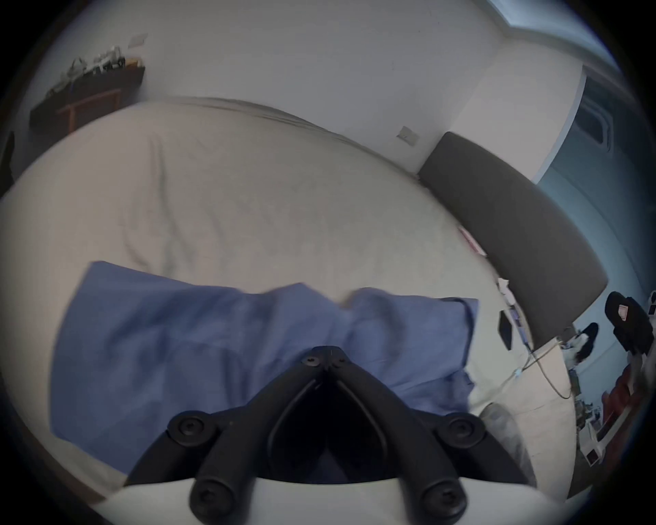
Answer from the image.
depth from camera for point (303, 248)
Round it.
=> about 24 centimeters
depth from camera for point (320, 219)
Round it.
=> about 30 centimeters
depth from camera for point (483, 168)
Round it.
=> about 84 centimeters
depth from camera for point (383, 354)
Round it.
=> about 15 centimeters
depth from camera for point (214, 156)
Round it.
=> about 30 centimeters
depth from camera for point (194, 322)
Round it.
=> about 12 centimeters
